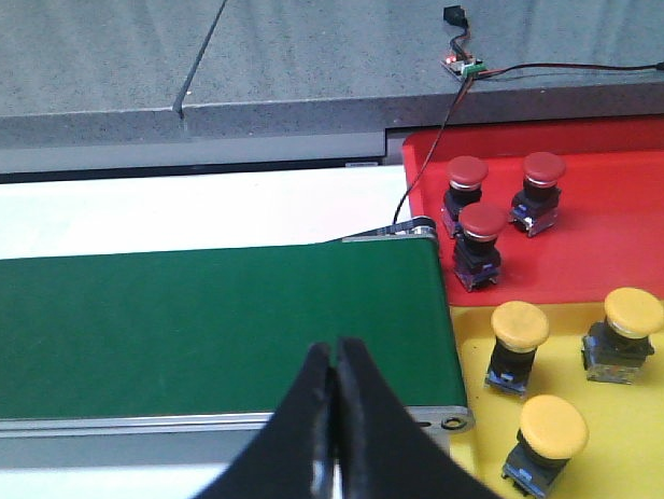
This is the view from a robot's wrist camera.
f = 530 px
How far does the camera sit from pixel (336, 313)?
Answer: Approximately 39.0cm
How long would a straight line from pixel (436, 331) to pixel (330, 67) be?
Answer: Approximately 35.9cm
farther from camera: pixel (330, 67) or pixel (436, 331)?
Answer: Pixel (330, 67)
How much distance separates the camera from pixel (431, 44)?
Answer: Approximately 62.4cm
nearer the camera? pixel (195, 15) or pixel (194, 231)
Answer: Pixel (194, 231)
